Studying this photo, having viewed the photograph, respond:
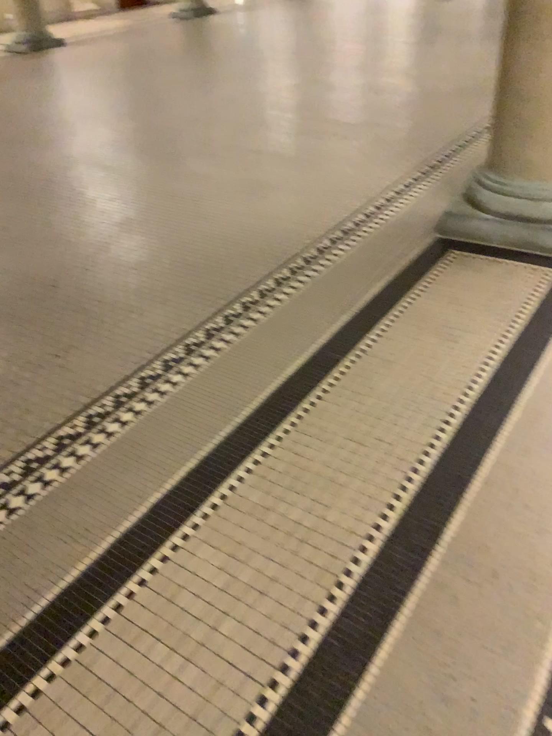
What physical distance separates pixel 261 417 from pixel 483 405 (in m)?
0.71

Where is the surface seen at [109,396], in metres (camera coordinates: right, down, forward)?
(-0.58, 0.13, 2.14)

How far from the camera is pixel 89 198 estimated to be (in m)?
3.89

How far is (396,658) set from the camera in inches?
51.0

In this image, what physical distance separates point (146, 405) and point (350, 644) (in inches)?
42.4

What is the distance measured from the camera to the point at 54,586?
4.93 ft

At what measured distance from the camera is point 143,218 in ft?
11.6

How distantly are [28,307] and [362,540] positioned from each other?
1.90 metres

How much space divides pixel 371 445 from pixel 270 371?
0.51 meters

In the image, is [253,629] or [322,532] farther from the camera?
[322,532]

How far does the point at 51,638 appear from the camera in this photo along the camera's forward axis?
1391mm

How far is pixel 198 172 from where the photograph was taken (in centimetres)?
418

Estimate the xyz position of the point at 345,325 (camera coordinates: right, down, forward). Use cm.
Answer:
(28, -14, 242)

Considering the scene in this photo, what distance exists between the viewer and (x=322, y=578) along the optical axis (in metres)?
1.48

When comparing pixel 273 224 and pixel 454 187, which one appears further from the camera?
pixel 454 187

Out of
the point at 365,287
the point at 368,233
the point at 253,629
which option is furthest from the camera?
the point at 368,233

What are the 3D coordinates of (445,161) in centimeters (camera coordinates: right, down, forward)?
(110, -128, 393)

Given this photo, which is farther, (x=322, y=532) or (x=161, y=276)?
(x=161, y=276)

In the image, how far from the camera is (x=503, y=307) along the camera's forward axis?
8.06 feet

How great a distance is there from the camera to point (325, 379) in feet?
7.03

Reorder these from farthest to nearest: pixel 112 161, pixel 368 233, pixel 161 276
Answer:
pixel 112 161
pixel 368 233
pixel 161 276

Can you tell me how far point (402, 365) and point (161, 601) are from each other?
1164 mm

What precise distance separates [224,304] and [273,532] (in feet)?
4.14
